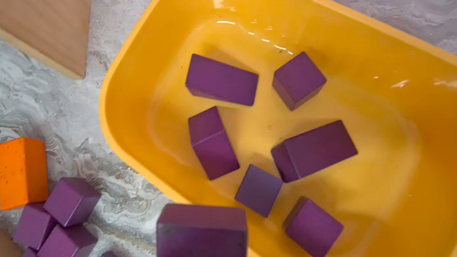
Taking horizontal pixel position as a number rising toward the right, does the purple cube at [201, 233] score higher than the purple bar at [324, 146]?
No.

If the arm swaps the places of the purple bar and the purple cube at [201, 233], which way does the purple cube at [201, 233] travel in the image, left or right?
Right.

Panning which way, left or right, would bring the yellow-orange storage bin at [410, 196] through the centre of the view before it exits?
Right.

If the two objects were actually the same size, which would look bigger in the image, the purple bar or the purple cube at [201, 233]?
The purple cube.

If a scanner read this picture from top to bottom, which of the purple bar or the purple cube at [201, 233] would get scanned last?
The purple cube.

